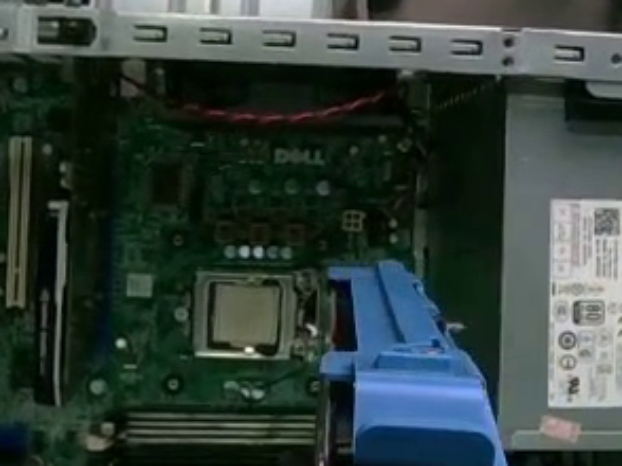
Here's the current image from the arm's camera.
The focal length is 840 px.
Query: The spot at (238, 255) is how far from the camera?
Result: approximately 443 mm
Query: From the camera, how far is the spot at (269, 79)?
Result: approximately 299 mm
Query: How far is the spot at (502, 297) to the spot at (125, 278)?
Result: approximately 212 mm
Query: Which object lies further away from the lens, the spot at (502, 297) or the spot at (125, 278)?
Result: the spot at (125, 278)
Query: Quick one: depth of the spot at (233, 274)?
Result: approximately 439 mm
